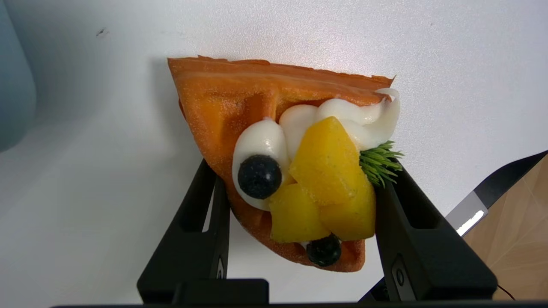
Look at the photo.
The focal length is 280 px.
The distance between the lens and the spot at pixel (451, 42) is 0.115 m.
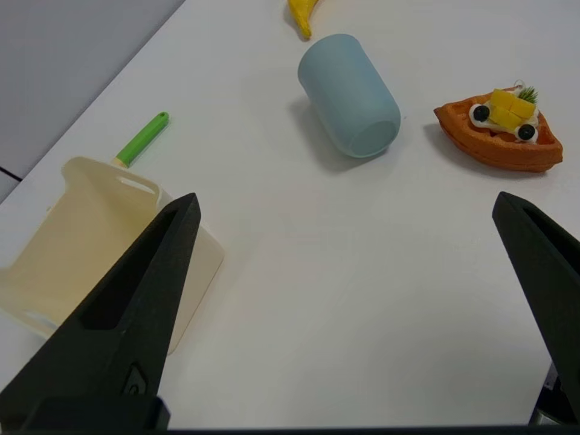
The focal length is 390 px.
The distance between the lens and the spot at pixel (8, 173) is 0.495 m.
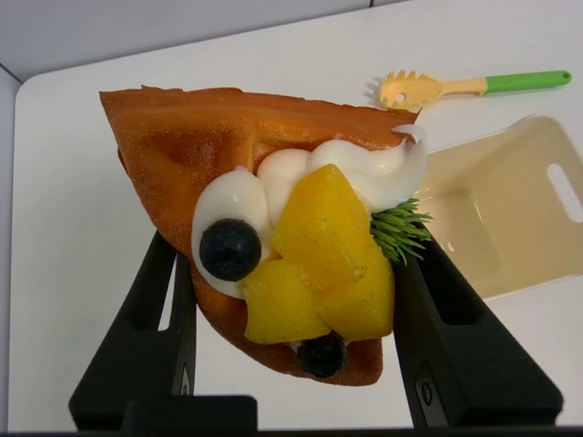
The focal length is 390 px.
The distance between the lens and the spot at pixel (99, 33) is 0.391 m.
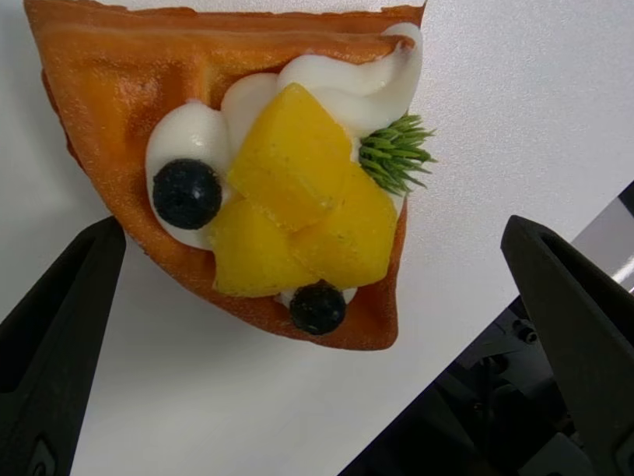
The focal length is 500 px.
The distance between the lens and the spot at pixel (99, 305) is 0.099 m.
